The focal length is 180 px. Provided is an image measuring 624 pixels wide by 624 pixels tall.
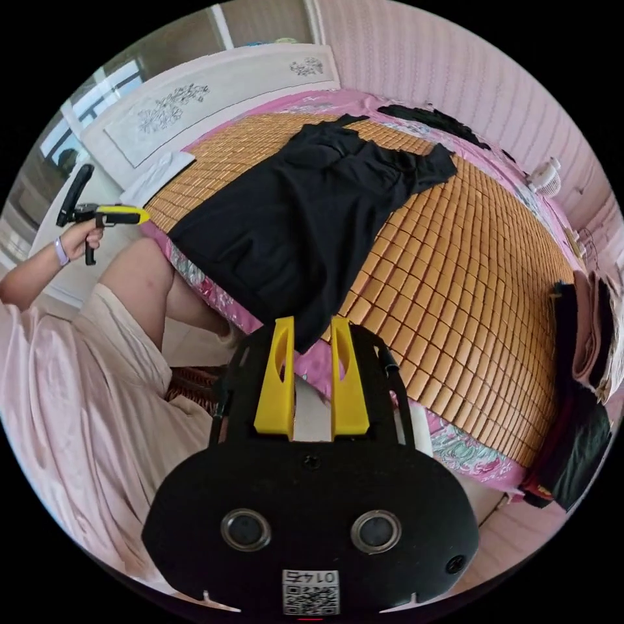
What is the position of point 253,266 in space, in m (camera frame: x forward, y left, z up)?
(0.257, 0.085, 0.075)

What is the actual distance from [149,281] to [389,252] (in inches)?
18.82

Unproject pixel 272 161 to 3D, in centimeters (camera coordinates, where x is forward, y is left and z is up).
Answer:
(32.4, 8.8, 35.9)

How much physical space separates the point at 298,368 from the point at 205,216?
0.337 meters

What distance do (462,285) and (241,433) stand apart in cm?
33.7

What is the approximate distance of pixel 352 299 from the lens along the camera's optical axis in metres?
0.240

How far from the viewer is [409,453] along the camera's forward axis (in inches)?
1.70

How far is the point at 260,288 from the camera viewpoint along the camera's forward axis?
0.251 meters

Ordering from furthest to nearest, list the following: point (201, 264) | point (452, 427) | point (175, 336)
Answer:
point (175, 336) > point (201, 264) > point (452, 427)

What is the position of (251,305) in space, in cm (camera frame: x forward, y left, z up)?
(25.5, 8.6, 1.8)

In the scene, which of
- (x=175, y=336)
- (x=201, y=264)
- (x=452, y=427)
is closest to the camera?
(x=452, y=427)

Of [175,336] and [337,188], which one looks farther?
[175,336]

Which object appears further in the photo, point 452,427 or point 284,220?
point 284,220

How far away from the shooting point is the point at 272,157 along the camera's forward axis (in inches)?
12.99

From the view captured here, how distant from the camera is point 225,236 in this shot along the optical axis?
279mm

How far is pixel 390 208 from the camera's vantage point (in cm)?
27.6

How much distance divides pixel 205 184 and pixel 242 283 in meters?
0.362

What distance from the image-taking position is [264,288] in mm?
250

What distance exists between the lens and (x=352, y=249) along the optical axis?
250 millimetres

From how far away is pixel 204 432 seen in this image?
168mm

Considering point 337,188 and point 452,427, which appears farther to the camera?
point 337,188

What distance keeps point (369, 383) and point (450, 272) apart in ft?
0.924

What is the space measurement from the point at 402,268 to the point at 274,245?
0.199m
